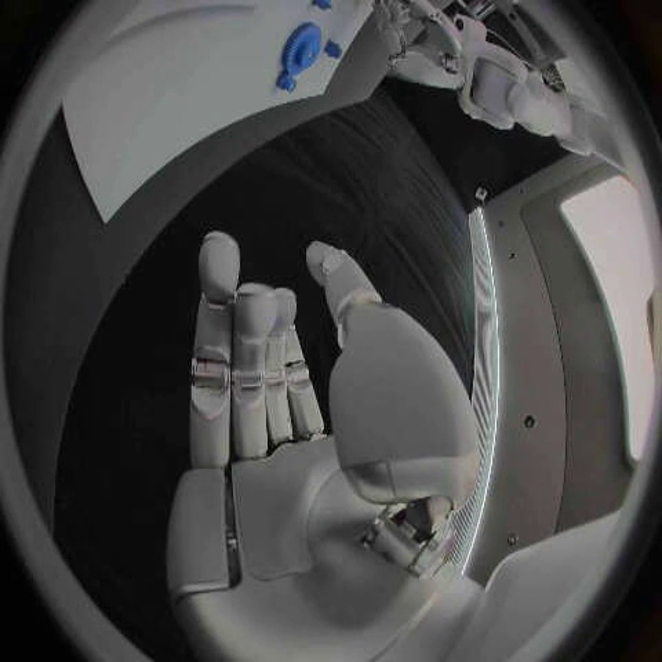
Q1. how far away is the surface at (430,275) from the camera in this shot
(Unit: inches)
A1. 41.4 inches

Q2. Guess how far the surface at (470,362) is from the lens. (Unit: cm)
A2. 112.8 centimeters

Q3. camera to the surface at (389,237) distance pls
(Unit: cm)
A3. 91.4 centimeters

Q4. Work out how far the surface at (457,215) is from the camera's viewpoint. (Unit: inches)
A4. 67.2 inches

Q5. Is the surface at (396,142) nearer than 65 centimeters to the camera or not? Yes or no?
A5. no

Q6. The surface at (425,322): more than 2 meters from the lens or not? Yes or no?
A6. no

